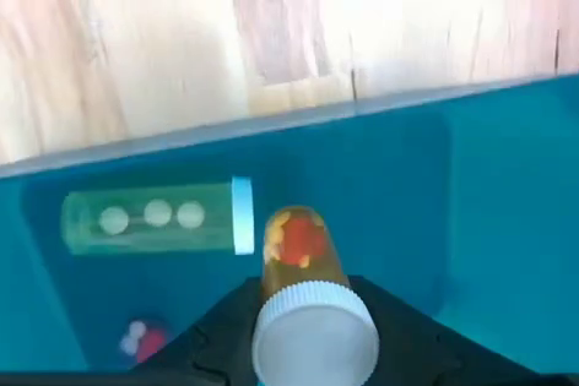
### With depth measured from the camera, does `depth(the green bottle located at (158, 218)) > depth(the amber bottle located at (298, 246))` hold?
Yes.

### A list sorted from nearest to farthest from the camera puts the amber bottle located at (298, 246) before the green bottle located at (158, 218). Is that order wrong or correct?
Correct.

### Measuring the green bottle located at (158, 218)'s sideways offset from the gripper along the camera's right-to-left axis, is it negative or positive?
Positive.

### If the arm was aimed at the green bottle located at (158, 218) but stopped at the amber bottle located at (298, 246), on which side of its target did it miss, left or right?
Right.

